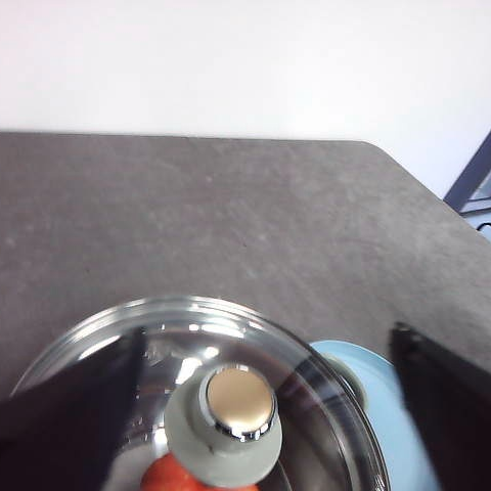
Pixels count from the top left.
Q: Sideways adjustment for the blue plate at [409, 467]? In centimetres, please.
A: 14.1 cm to the right
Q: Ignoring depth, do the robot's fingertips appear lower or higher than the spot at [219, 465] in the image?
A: higher
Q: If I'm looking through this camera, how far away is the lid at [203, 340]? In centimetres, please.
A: 37.5 cm
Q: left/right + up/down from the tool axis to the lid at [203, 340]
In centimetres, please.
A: 5.5 cm to the left; 13.1 cm down
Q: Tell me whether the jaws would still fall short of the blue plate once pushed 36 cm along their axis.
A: no
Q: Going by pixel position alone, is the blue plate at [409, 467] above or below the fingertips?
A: below
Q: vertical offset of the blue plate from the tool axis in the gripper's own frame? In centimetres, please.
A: 30.6 cm down
